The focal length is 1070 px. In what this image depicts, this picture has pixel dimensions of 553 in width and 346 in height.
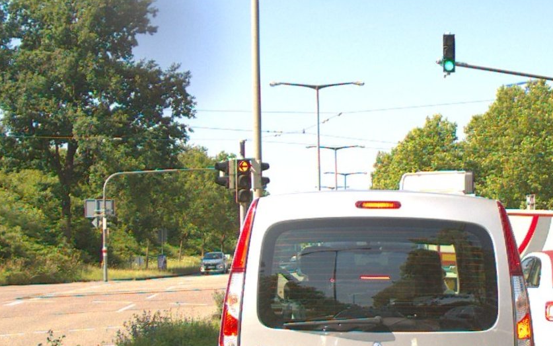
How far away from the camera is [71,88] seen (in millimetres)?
69783

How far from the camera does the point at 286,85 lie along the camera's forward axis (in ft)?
198

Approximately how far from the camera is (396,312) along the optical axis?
5.27 m

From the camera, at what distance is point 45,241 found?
6365cm

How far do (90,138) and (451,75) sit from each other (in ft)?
153

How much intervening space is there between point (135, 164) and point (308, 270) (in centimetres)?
6246

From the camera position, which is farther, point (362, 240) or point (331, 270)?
point (362, 240)

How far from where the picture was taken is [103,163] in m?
67.6

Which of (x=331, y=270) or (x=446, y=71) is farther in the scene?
(x=446, y=71)

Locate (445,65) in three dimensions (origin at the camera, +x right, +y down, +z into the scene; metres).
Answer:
(3.78, -2.30, 23.81)

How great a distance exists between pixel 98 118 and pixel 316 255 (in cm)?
6393

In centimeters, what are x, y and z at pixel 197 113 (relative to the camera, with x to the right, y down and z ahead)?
(-552, -394, 7593)

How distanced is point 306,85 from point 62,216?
23.0 m

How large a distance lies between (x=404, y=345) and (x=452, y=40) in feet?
62.9

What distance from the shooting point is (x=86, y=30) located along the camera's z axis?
231 ft

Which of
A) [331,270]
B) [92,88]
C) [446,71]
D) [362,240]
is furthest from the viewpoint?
[92,88]

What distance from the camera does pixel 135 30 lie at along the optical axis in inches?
2910

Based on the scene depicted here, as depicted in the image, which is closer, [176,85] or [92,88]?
[92,88]

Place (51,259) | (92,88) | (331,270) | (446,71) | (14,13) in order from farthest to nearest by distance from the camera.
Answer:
(14,13), (92,88), (51,259), (446,71), (331,270)

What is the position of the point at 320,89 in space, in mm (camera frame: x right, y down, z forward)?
(2490, -4445, 60323)

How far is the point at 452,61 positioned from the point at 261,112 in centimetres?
441

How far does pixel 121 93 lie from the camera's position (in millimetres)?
70674

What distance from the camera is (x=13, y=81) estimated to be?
73376mm
